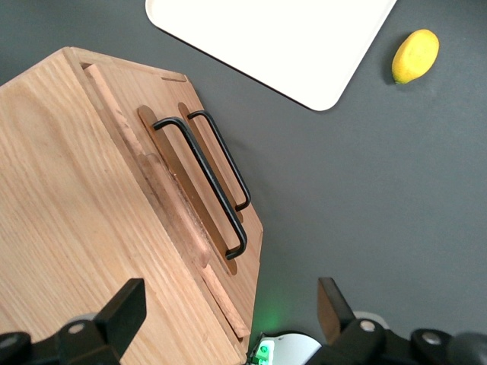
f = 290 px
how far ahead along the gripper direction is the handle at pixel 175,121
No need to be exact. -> That'd be 15 cm.
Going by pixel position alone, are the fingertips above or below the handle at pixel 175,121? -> The fingertips appear below the handle at pixel 175,121 in the picture.
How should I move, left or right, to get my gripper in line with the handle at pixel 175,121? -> Left!
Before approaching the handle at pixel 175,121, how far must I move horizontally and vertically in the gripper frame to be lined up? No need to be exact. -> Move 6 cm to the left and 10 cm up.
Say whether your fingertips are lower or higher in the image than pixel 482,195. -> In the image, the fingertips appear lower than pixel 482,195.
